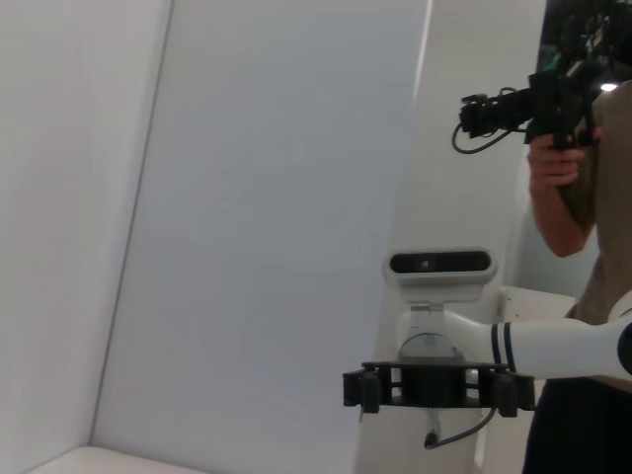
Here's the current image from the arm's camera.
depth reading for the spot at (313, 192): 0.848 m
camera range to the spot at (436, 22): 1.727 m
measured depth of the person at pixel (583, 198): 0.960 m
